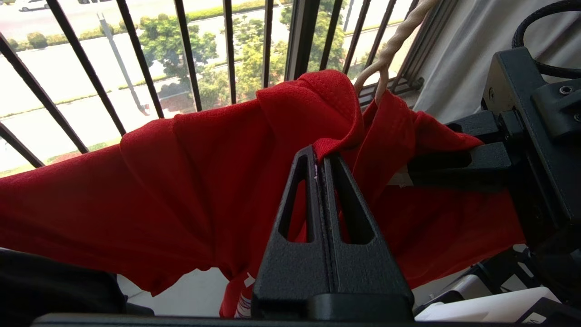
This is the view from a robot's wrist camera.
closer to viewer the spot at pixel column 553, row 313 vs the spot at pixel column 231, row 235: the spot at pixel column 231, row 235
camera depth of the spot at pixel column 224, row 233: 19.5 centimetres
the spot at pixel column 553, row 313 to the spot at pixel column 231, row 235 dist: 29.1 centimetres
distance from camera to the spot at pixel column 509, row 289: 54.9 centimetres
